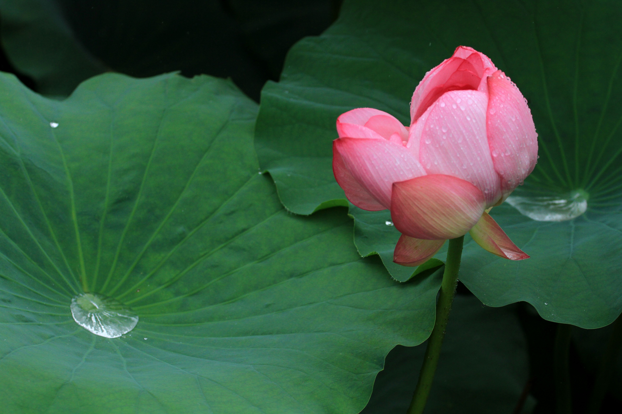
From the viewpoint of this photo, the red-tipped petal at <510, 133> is 483 mm away.
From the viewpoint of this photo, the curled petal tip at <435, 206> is 479 mm away.
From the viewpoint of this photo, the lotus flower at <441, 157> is 482 mm away.
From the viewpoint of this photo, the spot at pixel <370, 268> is 654 mm away.
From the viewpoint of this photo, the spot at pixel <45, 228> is 681 mm away.
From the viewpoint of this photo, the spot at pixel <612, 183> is 696 mm away.
